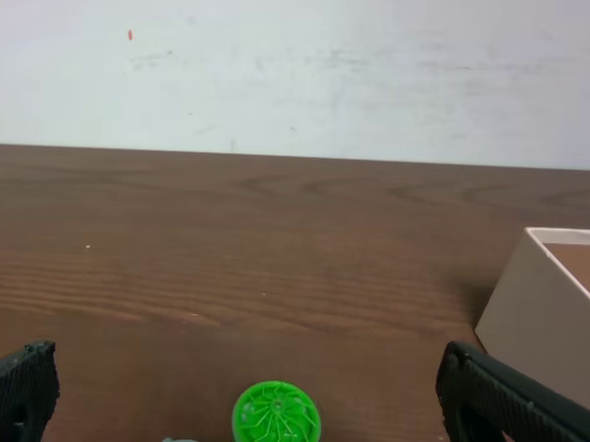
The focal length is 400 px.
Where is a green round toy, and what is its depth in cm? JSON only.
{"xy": [277, 415], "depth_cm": 22.9}
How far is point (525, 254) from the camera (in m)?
0.267
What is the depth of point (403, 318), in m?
0.334
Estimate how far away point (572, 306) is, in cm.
22.3
